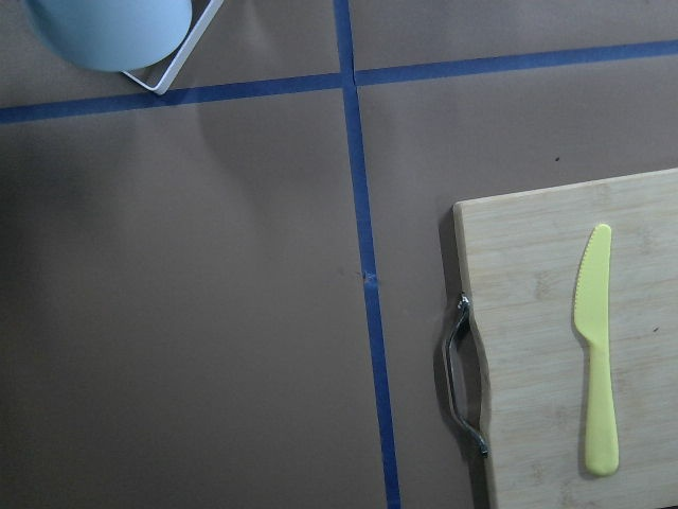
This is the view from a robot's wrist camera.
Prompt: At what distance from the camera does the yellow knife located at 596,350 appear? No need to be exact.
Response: 33 centimetres or so.

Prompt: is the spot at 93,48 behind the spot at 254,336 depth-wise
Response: Nope

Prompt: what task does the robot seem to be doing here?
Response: It's unclear, but it looks like a tabletop kitchen-item setup, with no action visibly underway.

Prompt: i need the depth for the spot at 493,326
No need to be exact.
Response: Looks like 33 centimetres.

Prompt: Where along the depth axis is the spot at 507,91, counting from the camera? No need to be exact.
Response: 33 centimetres or so.

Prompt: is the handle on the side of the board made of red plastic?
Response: No, the handle on the board is dark and looks like shiny metal.

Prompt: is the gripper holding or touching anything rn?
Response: No gripper or held object visible

